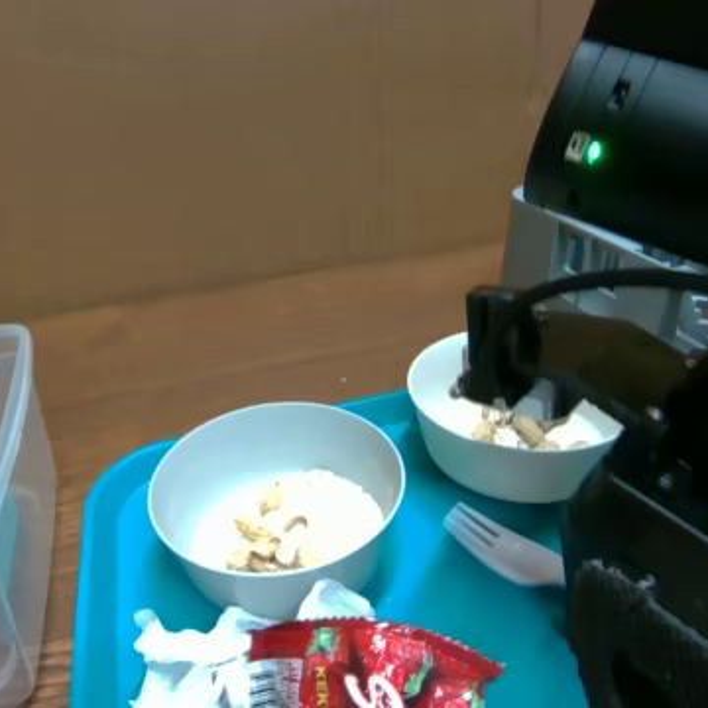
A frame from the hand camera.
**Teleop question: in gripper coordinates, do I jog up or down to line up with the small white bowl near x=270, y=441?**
down

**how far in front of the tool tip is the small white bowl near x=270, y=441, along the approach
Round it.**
23 cm

